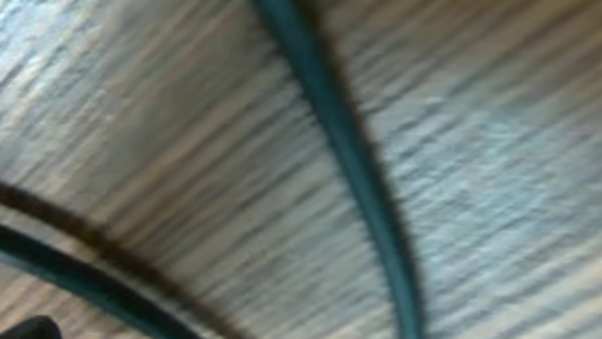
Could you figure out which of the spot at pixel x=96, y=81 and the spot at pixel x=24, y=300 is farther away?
the spot at pixel x=24, y=300
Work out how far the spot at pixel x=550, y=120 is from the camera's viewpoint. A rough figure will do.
3 inches
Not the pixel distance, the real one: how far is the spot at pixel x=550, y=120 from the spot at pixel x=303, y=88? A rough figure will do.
1 inch
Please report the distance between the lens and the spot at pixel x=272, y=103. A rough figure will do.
3 inches
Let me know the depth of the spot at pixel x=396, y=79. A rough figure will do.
3 inches
